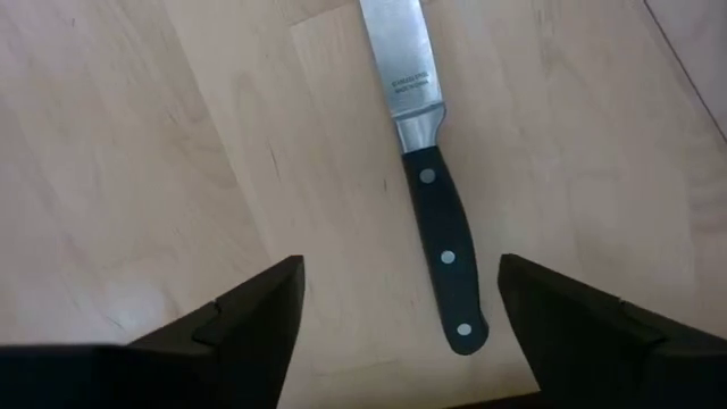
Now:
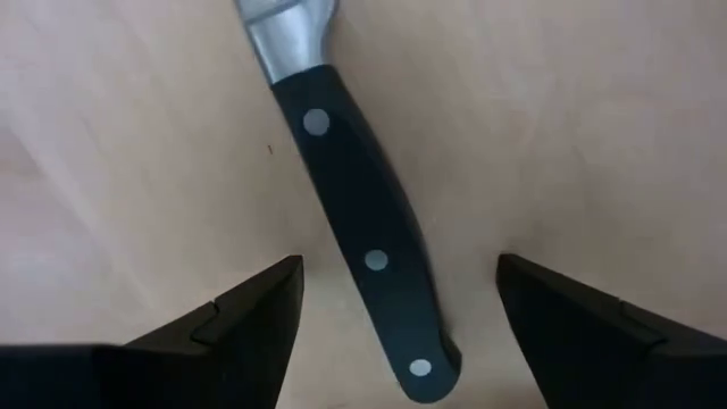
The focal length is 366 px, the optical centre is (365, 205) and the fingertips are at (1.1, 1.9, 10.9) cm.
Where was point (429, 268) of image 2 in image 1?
[472, 265]
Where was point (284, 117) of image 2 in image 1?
[404, 170]
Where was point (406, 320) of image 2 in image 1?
[458, 297]
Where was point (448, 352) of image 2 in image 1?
[482, 322]
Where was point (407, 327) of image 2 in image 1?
[458, 302]
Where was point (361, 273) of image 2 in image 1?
[433, 261]
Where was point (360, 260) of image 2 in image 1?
[438, 256]
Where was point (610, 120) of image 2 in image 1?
[591, 187]
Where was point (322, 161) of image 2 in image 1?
[421, 194]
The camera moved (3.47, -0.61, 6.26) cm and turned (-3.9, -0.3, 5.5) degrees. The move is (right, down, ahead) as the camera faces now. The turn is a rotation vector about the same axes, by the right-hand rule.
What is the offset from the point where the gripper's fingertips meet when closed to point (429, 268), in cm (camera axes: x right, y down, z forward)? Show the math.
Match in image 1: (472, 265)
Lens distortion: small
With the camera's turn undone = (472, 265) rotated by (3.9, 0.3, -5.5) degrees = (477, 229)
Parallax in x = 477 - 429 = 48 px
Pixels from centre = 477 - 365 = 112 px
Depth = (focal length * move right - pixels from centre * move ahead) / parallax = (366 * 3.47 - 112 * 6.26) / 48 = (1270.02 - 701.12) / 48 = 568.9 / 48 = 11.9 cm
Right of the camera = (x - centre x) * depth / focal length = (429 - 365) * 11.9 / 366 = 2.1 cm
Down from the camera = (y - centre y) * depth / focal length = (268 - 205) * 11.9 / 366 = 2.0 cm
From the fingertips = (right, down, depth) - fingertips = (2.1, 2.0, 11.9) - (1.1, 1.9, 10.9) = (1.0, 0.1, 1.0) cm
Between the fingers? maybe
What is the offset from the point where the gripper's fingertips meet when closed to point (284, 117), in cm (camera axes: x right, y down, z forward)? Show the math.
Match in image 1: (404, 170)
Lens distortion: small
With the camera's turn undone = (404, 170) rotated by (3.9, 0.3, -5.5) degrees = (402, 141)
Parallax in x = 402 - 284 = 118 px
Pixels from centre = 402 - 365 = 37 px
Depth = (focal length * move right - pixels from centre * move ahead) / parallax = (366 * 3.47 - 37 * 6.26) / 118 = (1270.02 - 231.62) / 118 = 1038.4 / 118 = 8.8 cm
Right of the camera = (x - centre x) * depth / focal length = (284 - 365) * 8.8 / 366 = -1.9 cm
Down from the camera = (y - centre y) * depth / focal length = (117 - 205) * 8.8 / 366 = -2.1 cm
From the fingertips = (right, down, depth) - fingertips = (-1.9, -2.1, 8.8) - (1.1, 1.9, 10.9) = (-3.0, -4.0, -2.1) cm
Between the fingers? no
